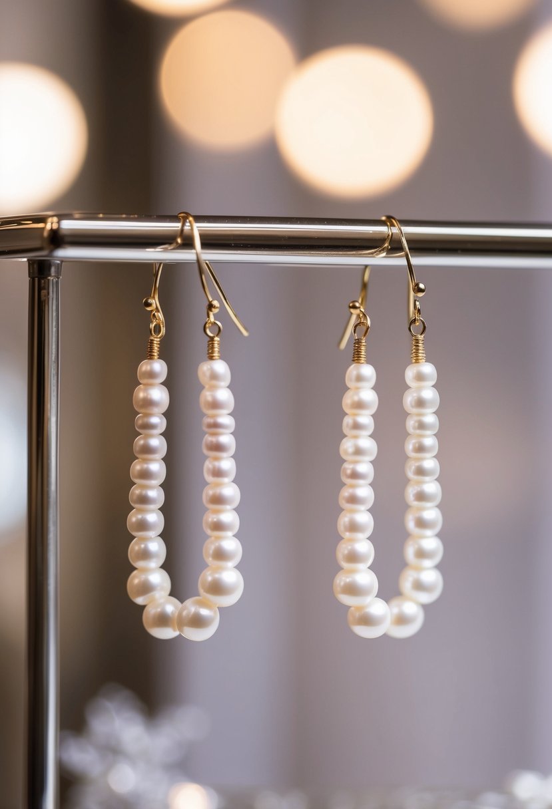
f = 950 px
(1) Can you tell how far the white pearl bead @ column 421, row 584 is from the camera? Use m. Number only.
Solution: 0.132
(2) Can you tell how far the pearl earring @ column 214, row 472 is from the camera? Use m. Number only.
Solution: 0.126
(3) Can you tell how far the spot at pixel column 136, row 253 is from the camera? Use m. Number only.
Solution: 0.120
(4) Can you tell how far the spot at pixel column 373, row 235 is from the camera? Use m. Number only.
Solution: 0.124
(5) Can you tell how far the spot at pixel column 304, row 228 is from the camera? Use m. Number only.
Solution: 0.122
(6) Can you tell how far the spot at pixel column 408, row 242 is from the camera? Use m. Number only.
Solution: 0.124
